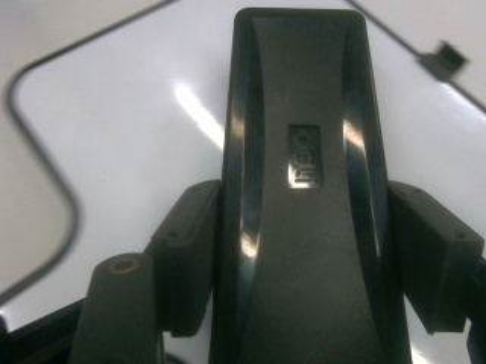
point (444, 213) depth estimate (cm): 7
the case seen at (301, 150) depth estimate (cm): 9
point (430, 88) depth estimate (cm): 15
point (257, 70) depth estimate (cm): 10
